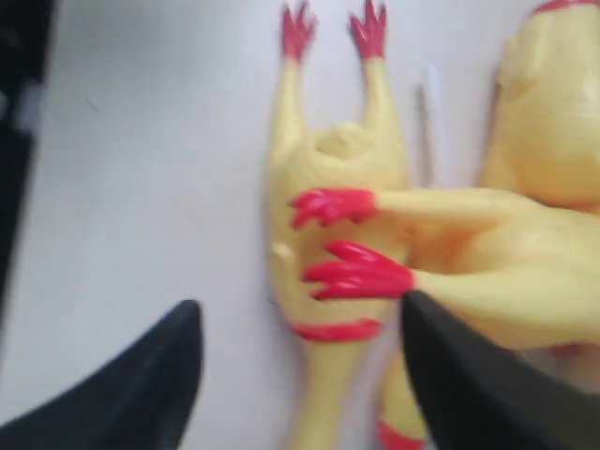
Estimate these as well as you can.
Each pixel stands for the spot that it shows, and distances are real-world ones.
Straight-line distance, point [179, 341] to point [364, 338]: 180 mm.
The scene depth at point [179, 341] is 101 mm.
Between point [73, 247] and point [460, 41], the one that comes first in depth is point [73, 247].
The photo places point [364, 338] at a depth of 263 mm.
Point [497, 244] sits 245 mm from the camera.
